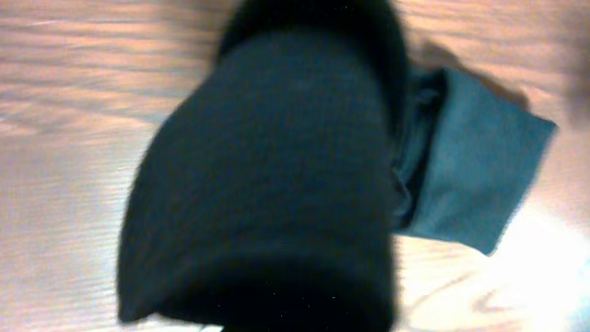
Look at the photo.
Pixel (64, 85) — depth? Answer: 20.0 cm
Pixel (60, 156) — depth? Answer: 20.9 cm
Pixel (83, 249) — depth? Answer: 22.7 cm
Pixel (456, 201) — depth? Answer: 27.3 cm
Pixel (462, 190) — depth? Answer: 27.2 cm
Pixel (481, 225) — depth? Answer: 28.2 cm
